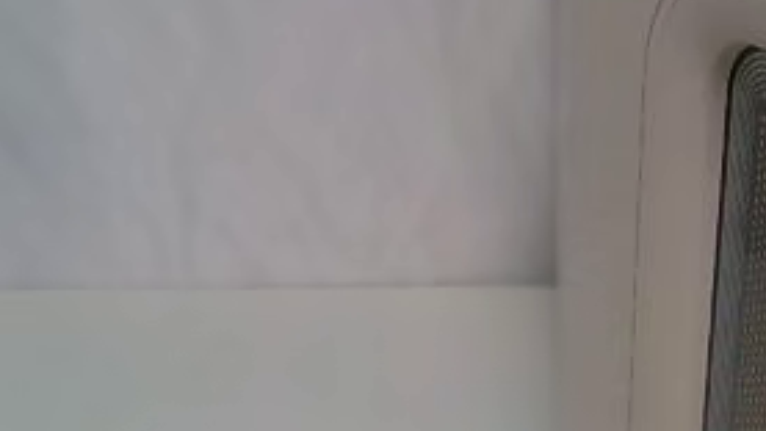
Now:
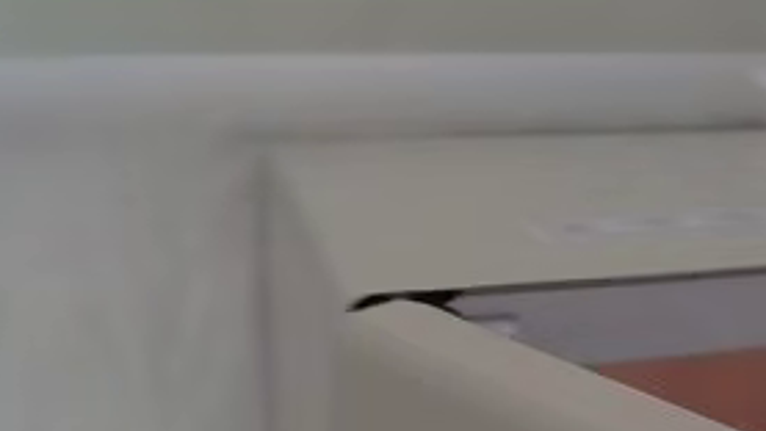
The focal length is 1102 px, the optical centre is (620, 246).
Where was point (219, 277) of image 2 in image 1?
out of view
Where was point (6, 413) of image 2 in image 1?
[299, 46]
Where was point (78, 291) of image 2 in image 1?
out of view
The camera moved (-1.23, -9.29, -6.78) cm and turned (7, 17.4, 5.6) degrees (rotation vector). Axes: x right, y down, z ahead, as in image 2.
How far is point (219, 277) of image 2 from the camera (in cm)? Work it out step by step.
Match in image 1: out of view, so can't triangulate
Depth by eye ≈ 55.4 cm
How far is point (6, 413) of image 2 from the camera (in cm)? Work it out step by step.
Match in image 1: (299, 46)
Lens distortion: small
Corrected for the turn = (299, 46) rotated by (-7, -17.4, -5.6) degrees = (-120, 218)
Disparity in y = 218 - 413 = -195 px
Pixels from centre = 218 - 246 = -28 px
Depth = (focal length × move down - pixels from centre × move ahead) / disparity = (1102 × (-9.29) - (-28) × (-6.78)) / (-195) = (-10237.58 - 189.84) / (-195) = -10427.42 / (-195) = 53.5 cm
